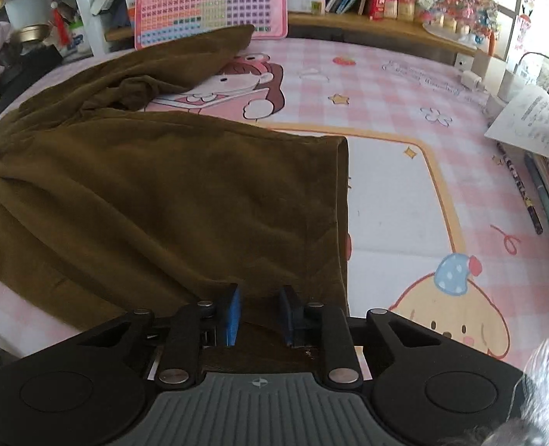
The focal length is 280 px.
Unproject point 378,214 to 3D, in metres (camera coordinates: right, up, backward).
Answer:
(0.079, 0.007, -0.208)

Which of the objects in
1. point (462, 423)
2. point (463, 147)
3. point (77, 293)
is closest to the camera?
point (462, 423)

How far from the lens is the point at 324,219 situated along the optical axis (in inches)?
7.56

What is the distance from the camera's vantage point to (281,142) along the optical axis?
0.237m

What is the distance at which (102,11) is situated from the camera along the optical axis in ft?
1.416

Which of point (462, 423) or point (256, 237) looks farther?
point (256, 237)

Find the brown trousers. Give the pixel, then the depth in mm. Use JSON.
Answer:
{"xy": [159, 198], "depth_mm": 203}

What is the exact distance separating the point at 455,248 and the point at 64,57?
983 mm

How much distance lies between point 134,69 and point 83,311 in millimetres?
284

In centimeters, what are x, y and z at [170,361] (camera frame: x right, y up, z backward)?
(-2.5, -3.3, -6.1)

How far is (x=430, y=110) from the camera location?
30.7 centimetres

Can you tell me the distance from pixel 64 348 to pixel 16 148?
35.5 cm

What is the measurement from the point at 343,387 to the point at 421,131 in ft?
0.976

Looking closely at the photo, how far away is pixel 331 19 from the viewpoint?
1.464 feet

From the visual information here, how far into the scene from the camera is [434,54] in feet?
1.914

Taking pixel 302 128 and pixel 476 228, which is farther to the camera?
pixel 302 128

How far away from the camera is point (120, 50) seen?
0.544 m

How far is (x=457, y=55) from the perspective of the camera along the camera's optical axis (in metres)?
0.610
